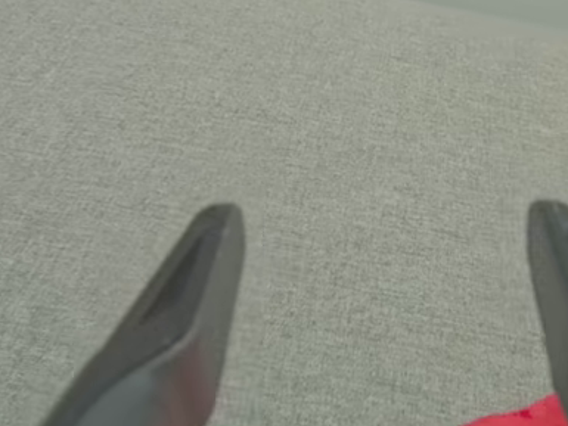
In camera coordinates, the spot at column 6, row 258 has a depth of 25.2 cm.
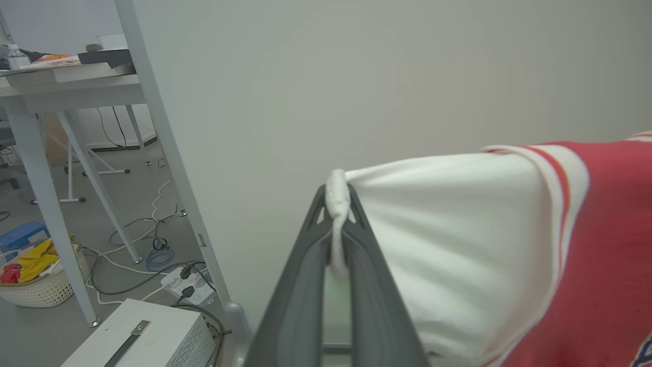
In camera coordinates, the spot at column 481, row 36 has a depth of 30.7 cm.
